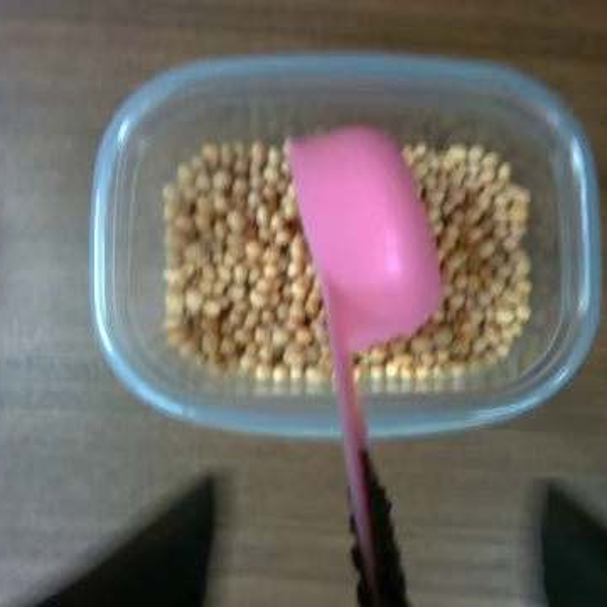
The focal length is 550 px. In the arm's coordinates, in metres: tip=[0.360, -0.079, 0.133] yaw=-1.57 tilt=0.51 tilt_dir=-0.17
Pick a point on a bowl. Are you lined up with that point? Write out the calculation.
Bowl: pixel (442, 102)
Going straight down, the gripper lands at: (357, 434)
Gap right in the image ~ 0.029 m
Gap up in the image ~ 0.108 m
Image right, in the arm's axes = (cos(yaw), sin(yaw)) = (cos(-1.57), sin(-1.57)) = (0.001, -1.000)
Image up, in the arm's axes = (-sin(yaw), cos(yaw)) = (1.000, 0.001)
Move = gap right * image right + gap up * image up = 0.029 * (0.001, -1.000) + 0.108 * (1.000, 0.001) = (0.108, -0.029) m
New position = tip + move = (0.360, -0.079) + (0.108, -0.029) = (0.468, -0.108) m
Distance to move = sqrt(0.108**2 + (-0.029)**2) = 0.112 m
Lined up (within 0.02 m)? 0.112 >= 0.02, so no
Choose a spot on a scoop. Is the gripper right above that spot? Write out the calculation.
Scoop: pixel (368, 228)
Going straight down, the gripper lands at: (357, 434)
Gap right in the image ~ 0.002 m
Gap up in the image ~ 0.059 m
Image right, in the arm's axes = (cos(yaw), sin(yaw)) = (cos(-1.57), sin(-1.57)) = (0.001, -1.000)
Image up, in the arm's axes = (-sin(yaw), cos(yaw)) = (1.000, 0.001)
Move = gap right * image right + gap up * image up = 0.002 * (0.001, -1.000) + 0.059 * (1.000, 0.001) = (0.059, -0.002) m
New position = tip + move = (0.360, -0.079) + (0.059, -0.002) = (0.419, -0.081) m
Distance to move = sqrt(0.059**2 + (-0.002)**2) = 0.059 m
Lined up (within 0.02 m)? 0.059 >= 0.02, so no
